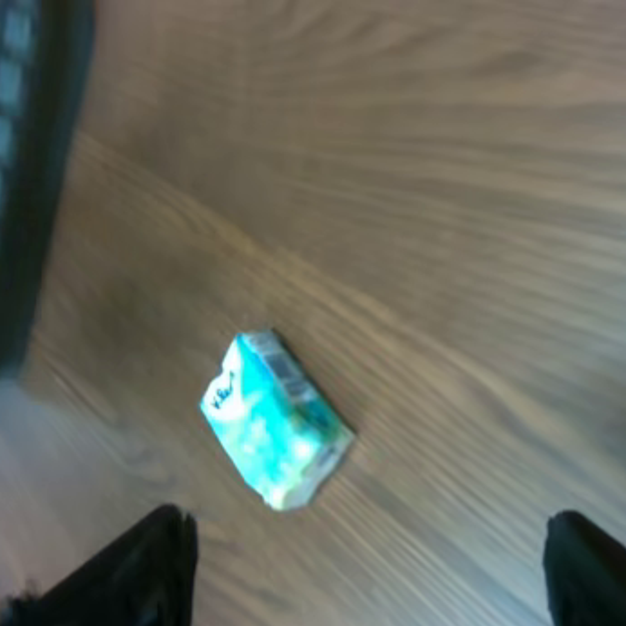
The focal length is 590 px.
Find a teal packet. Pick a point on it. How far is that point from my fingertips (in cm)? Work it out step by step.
Where the fingertips would meet: at (382, 538), depth: about 9.5 cm
Teal packet: at (283, 433), depth: about 26.2 cm
Forward = object depth - fingertip depth = 26.2 - 9.5 = 16.7 cm
Right of the fingertips: about -4.5 cm
Down from the fingertips: about 1.4 cm
Straight-line distance = sqrt(forward^2 + right^2 + down^2) = sqrt(16.7^2 + (-4.5)^2 + 1.4^2) = 17.4 cm
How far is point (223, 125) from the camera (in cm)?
33.4
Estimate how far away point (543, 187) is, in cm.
22.1
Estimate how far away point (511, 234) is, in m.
0.229
